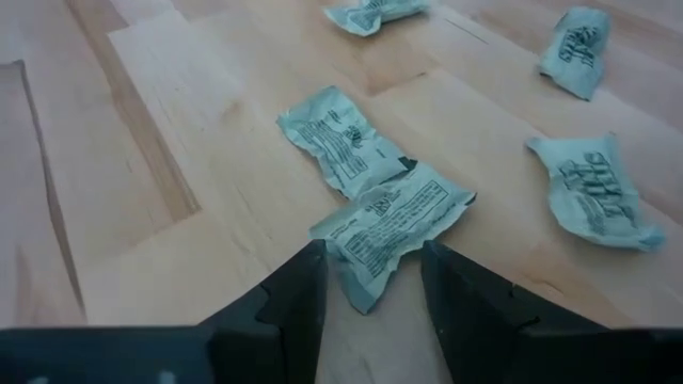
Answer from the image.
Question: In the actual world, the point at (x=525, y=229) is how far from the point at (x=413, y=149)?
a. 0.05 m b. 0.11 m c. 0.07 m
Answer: a. 0.05 m

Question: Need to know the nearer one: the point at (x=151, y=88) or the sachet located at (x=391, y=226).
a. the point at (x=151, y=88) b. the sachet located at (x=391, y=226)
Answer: b. the sachet located at (x=391, y=226)

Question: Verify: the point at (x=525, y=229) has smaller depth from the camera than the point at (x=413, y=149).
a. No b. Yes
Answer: b. Yes

